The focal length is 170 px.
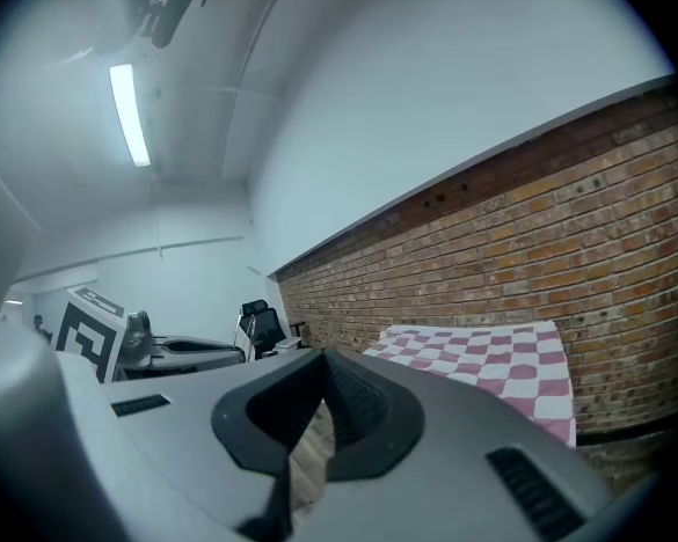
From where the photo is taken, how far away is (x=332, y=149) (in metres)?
0.979

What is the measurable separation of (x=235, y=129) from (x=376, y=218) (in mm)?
2046

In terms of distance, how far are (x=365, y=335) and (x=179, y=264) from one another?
255.6 cm

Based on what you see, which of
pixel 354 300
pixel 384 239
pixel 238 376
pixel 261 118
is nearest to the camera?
pixel 238 376

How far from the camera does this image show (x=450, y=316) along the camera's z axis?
79.1cm

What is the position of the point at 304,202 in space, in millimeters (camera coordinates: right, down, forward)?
(-278, -558, 1336)

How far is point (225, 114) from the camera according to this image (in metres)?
1.328

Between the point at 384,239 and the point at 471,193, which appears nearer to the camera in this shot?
the point at 471,193

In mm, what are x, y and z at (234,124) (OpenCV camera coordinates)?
(-1186, -1697, 1453)

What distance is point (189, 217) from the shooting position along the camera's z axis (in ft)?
6.661

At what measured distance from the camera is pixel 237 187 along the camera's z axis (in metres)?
2.492

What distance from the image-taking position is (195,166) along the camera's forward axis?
186.7 centimetres

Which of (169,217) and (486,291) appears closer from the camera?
(486,291)

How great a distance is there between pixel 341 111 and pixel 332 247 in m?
0.963

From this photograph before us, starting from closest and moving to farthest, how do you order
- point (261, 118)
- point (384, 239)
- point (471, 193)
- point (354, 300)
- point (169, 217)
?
point (471, 193)
point (384, 239)
point (354, 300)
point (261, 118)
point (169, 217)

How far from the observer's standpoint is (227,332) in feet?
7.035

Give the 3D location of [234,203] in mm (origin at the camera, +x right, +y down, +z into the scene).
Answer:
(-1679, -1095, 2444)

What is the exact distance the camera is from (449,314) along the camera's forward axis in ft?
2.607

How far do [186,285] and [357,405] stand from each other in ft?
9.198

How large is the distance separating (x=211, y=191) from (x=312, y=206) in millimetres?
2210

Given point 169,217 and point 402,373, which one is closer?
point 402,373

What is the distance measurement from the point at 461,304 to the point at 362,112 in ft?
3.606

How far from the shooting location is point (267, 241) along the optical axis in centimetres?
219.4
